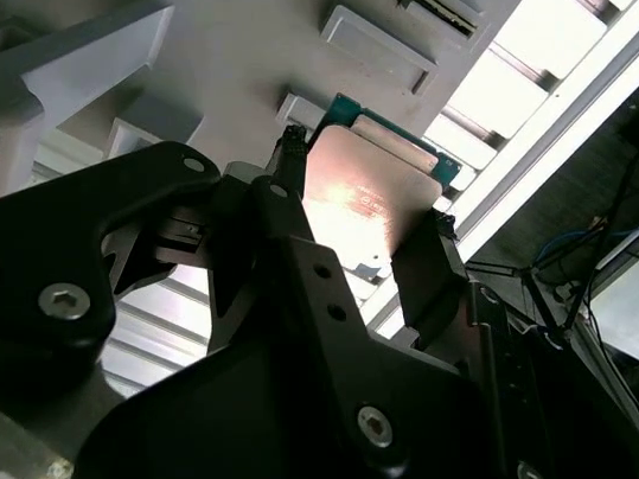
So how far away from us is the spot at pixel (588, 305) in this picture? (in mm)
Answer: ~1242 millimeters.
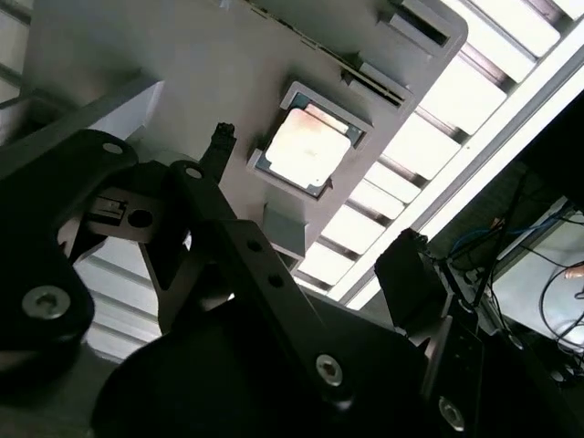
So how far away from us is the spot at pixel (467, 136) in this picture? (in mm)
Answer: ~241 millimeters.
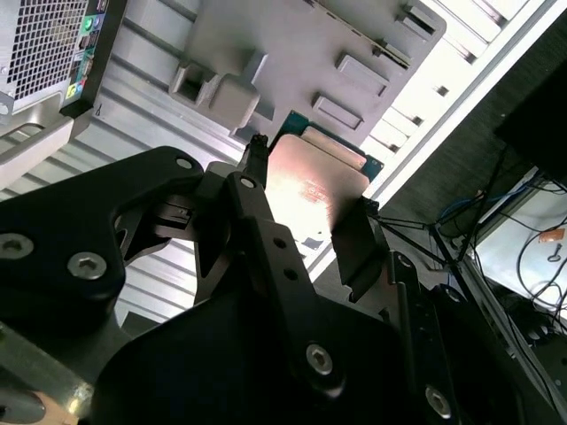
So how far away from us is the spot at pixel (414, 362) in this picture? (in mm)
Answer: ~73 millimeters.
